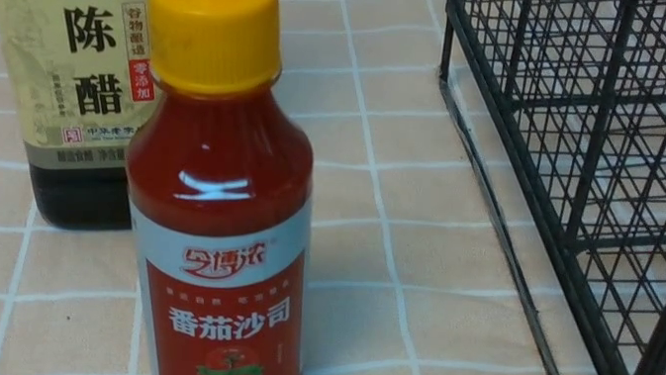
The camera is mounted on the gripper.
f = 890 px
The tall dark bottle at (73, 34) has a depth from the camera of 292 mm.
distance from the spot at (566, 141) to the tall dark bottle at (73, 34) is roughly 216 mm
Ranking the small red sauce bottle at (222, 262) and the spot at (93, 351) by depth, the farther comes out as the spot at (93, 351).
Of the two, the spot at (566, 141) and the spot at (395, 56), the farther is the spot at (395, 56).
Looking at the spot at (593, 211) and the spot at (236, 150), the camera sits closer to the spot at (236, 150).
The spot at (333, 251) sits 347 mm from the camera.
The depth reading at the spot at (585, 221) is 363 mm.
